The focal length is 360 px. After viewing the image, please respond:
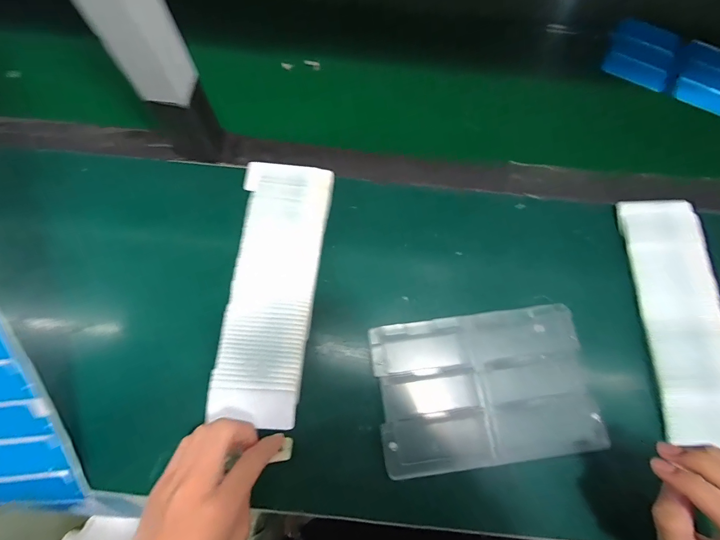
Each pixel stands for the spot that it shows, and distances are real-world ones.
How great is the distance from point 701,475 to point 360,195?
36.8cm

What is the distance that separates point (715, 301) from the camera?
0.378 meters

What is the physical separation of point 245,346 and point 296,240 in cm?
12.2

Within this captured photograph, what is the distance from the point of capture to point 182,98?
13.24 inches

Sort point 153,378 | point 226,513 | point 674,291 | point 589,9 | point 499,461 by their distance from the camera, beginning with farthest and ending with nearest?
point 589,9 > point 153,378 > point 674,291 > point 499,461 > point 226,513

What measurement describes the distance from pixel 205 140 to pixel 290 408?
314 millimetres

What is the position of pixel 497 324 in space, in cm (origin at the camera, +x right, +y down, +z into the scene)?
(13.9, 5.5, 36.5)

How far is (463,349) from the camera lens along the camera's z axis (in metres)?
0.360

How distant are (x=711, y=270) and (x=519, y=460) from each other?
0.295 m

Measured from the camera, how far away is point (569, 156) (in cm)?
96.4

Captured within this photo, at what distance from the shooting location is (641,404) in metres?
0.353

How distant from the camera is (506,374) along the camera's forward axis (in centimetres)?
35.1

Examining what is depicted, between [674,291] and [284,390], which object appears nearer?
[284,390]

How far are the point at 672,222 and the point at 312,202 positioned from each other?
1.304 ft

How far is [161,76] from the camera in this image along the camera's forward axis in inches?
12.17

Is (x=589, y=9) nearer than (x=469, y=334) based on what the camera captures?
No

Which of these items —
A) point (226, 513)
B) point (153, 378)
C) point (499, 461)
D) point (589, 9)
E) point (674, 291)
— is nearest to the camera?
point (226, 513)

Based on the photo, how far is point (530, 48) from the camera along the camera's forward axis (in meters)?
1.049

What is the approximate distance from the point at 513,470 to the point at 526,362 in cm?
10.5

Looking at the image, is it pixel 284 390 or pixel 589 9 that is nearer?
pixel 284 390

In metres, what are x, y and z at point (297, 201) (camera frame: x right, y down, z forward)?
(-0.069, -0.075, 0.392)

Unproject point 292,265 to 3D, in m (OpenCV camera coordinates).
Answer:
(-0.072, -0.005, 0.383)

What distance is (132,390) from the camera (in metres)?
0.486
